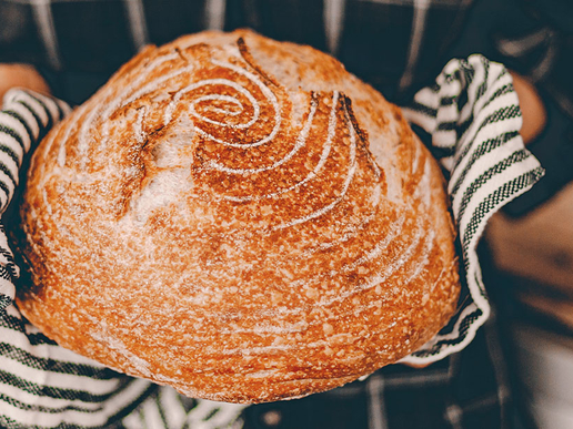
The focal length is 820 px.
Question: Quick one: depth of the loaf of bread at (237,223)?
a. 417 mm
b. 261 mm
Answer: a

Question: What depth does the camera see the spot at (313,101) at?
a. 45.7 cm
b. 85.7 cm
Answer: a

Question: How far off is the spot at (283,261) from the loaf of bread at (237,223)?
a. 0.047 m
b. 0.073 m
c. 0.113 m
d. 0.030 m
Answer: d

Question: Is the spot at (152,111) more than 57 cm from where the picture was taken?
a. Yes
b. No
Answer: b

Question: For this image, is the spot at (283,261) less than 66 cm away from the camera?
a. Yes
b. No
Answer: a

